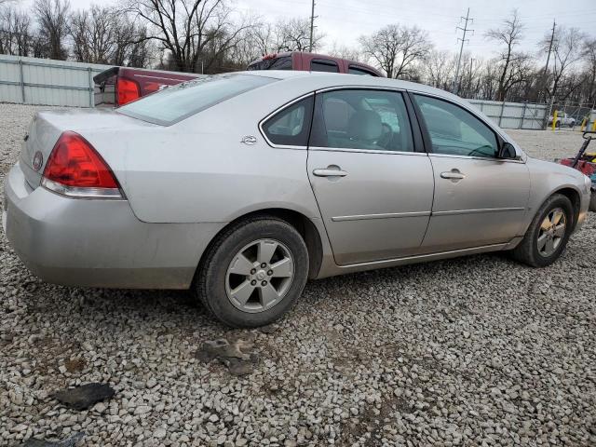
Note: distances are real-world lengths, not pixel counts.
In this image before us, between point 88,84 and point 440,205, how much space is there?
23267mm

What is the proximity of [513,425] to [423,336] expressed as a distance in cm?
79

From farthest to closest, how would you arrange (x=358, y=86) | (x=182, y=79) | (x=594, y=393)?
(x=182, y=79) > (x=358, y=86) > (x=594, y=393)

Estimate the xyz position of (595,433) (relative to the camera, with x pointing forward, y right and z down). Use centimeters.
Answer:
(216, 141, 99)

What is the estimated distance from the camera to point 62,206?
2096mm

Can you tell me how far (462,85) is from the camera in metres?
72.0

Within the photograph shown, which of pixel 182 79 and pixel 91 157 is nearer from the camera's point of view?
pixel 91 157

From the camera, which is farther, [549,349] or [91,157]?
[549,349]

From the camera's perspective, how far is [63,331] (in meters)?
2.53

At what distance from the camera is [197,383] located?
7.32ft

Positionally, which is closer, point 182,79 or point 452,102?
point 452,102

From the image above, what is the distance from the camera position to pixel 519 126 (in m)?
33.7

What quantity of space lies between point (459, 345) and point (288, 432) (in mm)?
1324

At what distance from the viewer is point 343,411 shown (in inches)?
84.4

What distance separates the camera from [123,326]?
264cm

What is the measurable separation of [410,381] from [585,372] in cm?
109

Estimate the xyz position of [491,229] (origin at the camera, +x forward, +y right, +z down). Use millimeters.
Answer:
(3736, 1577, 49)

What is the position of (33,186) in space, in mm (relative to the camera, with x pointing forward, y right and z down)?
(2293, -1327, -184)

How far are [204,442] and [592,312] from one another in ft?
9.91

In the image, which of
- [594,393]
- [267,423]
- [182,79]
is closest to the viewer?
[267,423]

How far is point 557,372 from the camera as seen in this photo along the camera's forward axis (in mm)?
2605

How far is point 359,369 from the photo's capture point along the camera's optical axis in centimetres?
247

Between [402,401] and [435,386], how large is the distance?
25 centimetres
